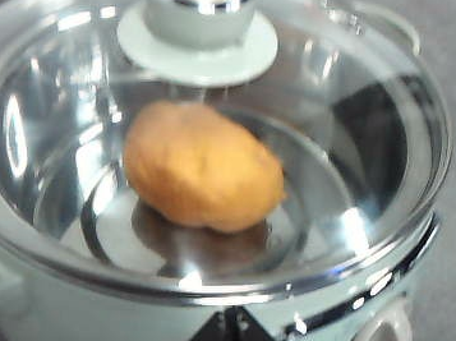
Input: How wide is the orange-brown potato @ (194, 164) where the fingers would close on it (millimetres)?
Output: 65
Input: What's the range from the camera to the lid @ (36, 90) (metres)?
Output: 0.32
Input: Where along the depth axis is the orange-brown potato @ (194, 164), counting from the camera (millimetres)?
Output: 305
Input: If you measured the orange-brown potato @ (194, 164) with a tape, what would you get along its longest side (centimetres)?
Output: 9
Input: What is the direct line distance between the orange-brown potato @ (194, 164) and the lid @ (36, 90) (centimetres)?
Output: 10
